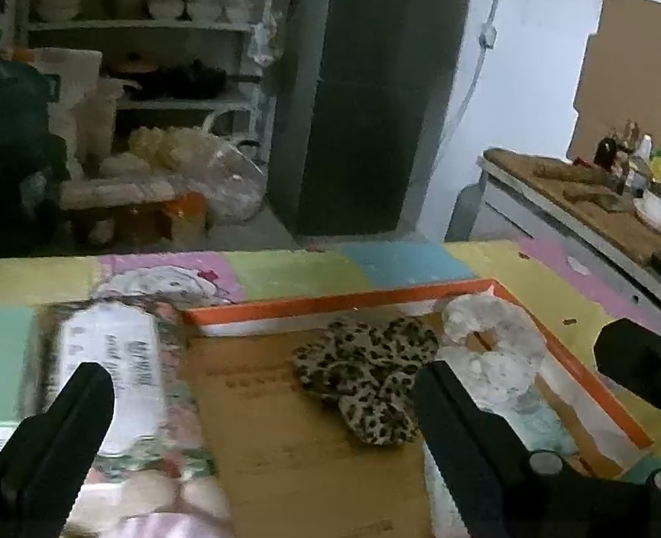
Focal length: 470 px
Depth-wise, of the spot at (591, 30) and the spot at (298, 148), the nearer is the spot at (591, 30).
The camera's distance to the spot at (456, 36) comes out to six feet.
Checking the spot at (374, 137) against the spot at (115, 479), the one with less depth is the spot at (115, 479).
